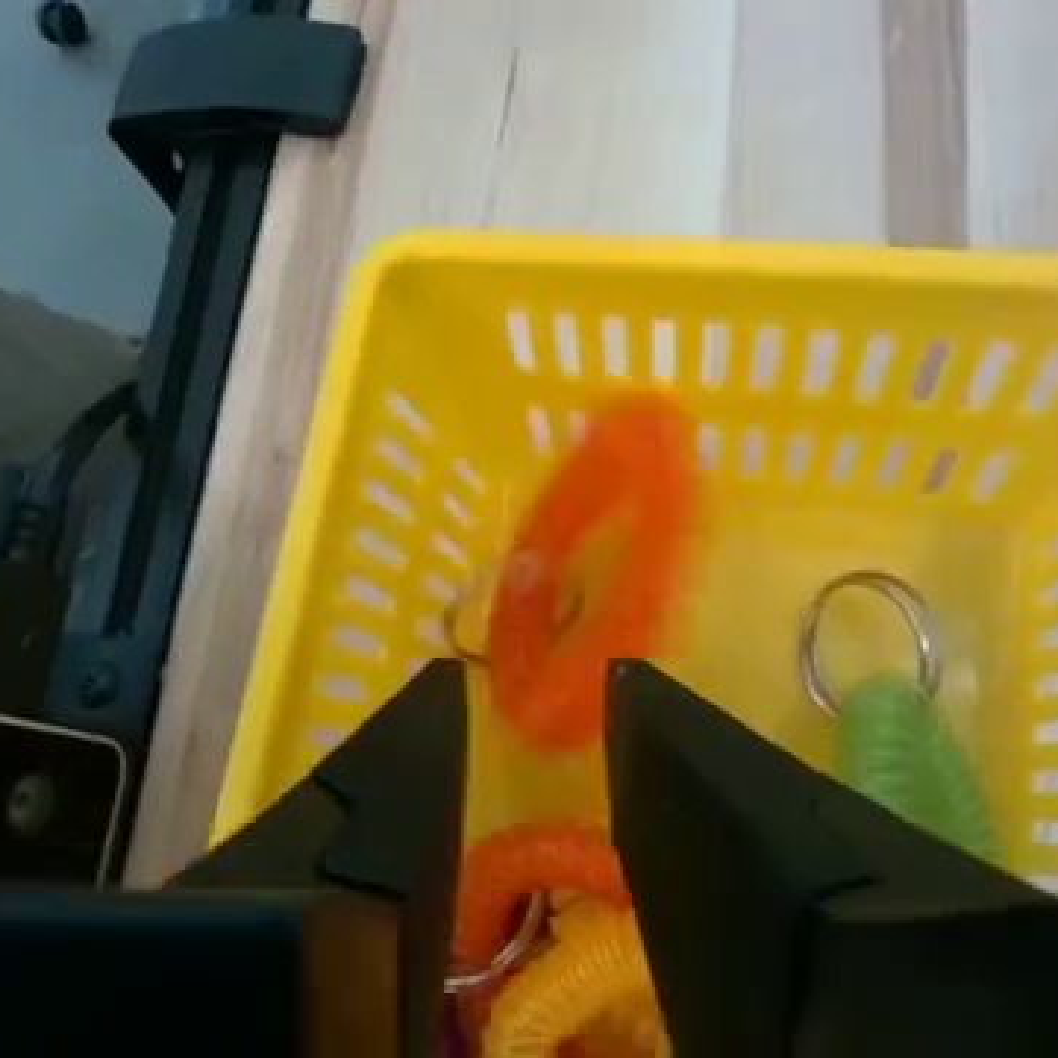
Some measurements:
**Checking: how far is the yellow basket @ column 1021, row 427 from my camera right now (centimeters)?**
13.1 cm from the camera.

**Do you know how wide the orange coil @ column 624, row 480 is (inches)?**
I'd put it at 1.1 in.

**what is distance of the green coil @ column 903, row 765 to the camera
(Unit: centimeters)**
13.1 cm, roughly.

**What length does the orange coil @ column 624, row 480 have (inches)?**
2.3 in end to end.

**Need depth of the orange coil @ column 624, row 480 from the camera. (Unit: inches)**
The depth is 6.0 in.

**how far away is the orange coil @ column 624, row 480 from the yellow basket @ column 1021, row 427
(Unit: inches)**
About 2.2 in, straight-line.

